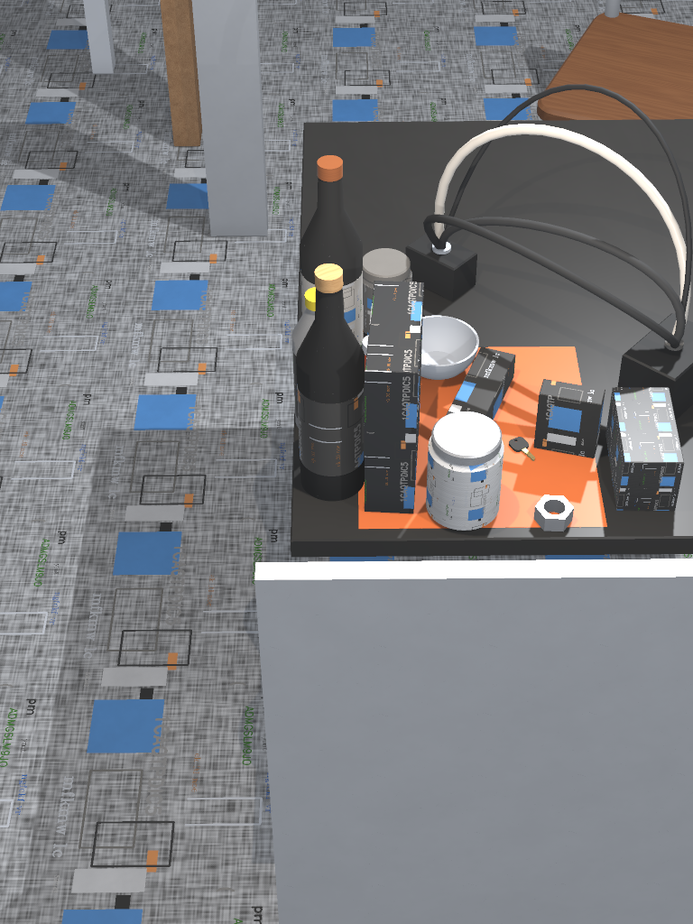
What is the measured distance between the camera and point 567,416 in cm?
181.8

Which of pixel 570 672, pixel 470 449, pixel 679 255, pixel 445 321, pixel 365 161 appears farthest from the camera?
pixel 365 161

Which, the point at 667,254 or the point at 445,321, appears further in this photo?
the point at 667,254

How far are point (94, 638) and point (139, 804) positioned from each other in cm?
33.2

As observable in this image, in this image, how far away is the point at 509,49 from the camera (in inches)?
152.76

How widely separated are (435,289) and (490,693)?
2.779 ft

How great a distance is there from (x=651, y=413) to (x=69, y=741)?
1051 millimetres

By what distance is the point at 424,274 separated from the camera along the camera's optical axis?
6.851ft

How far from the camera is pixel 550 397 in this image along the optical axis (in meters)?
1.806

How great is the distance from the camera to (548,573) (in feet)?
4.152

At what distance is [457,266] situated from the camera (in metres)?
2.049

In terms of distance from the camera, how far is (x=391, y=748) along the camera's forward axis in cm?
141.8

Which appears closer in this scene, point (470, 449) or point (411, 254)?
point (470, 449)

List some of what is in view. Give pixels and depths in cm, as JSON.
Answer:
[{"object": "nut", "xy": [553, 506], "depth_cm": 178.0}, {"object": "bottle", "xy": [330, 396], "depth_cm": 169.2}]

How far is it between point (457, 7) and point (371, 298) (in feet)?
7.565

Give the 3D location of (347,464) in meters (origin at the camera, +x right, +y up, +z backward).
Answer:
(0.002, -0.003, -1.768)

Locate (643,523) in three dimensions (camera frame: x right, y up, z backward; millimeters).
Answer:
(342, -71, -1771)

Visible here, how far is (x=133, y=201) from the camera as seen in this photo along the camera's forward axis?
3.388 metres
